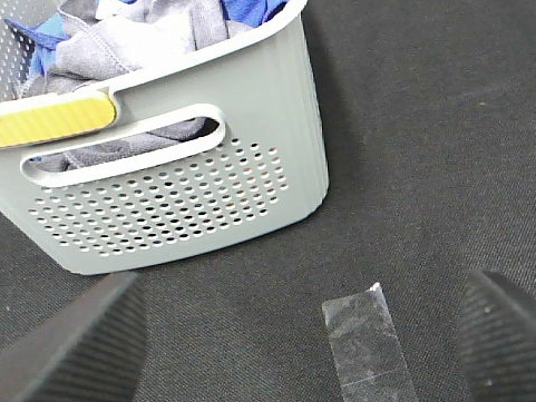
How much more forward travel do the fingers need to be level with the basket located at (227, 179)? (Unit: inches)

9.7 in

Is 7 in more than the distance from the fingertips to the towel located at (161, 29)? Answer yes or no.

no

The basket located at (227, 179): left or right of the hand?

left

